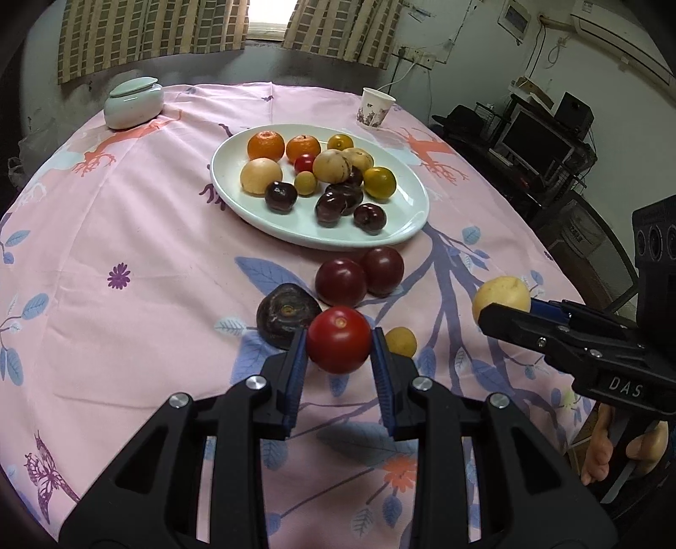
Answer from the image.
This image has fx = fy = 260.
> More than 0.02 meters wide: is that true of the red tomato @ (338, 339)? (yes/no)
Yes
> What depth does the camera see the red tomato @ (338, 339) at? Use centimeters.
I'd say 11.1 centimeters.
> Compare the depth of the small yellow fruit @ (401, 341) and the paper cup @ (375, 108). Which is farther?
I think the paper cup.
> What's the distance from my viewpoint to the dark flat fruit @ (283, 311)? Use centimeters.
About 16.9 centimeters.
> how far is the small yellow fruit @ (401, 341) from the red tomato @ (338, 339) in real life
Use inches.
Approximately 3.1 inches.
